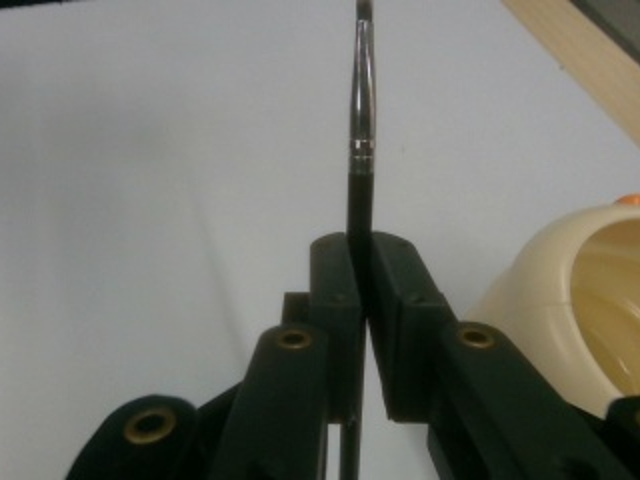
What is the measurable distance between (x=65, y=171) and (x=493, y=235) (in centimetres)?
27.1

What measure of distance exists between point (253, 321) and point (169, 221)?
82 mm

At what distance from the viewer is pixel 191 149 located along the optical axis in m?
0.288

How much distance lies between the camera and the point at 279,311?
0.234 m

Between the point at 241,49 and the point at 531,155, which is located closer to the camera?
the point at 531,155

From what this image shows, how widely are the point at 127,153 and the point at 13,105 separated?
3.81 inches

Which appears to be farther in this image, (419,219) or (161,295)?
(419,219)

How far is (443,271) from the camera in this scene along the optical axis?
9.92 inches

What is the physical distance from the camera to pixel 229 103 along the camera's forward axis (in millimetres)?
311

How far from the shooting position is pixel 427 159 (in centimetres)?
29.4

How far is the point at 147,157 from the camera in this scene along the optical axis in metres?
0.283

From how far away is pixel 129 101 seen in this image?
1.009 ft

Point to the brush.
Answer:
(359,121)

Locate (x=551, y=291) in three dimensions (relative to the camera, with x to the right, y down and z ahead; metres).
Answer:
(0.074, 0.016, 0.139)

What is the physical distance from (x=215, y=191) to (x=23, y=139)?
13.7cm

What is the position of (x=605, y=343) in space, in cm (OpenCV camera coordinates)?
(13.5, 4.9, 20.5)

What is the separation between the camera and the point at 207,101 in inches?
12.26

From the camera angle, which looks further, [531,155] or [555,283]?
[531,155]
